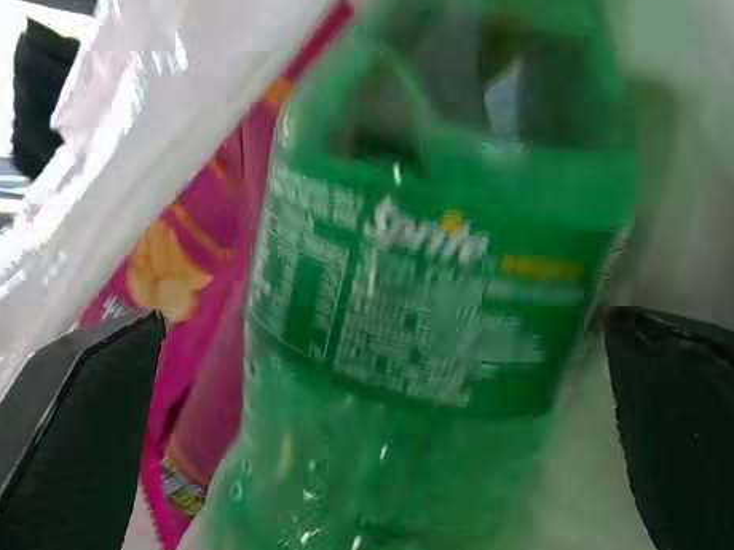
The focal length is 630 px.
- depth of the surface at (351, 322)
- Close to 8.8 cm.
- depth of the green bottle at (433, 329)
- Close to 8.5 cm.
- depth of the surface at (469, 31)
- Close to 8.8 cm.
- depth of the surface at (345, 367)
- Close to 9.1 cm.
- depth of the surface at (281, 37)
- Close to 14.5 cm.
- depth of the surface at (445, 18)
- Close to 9.2 cm.
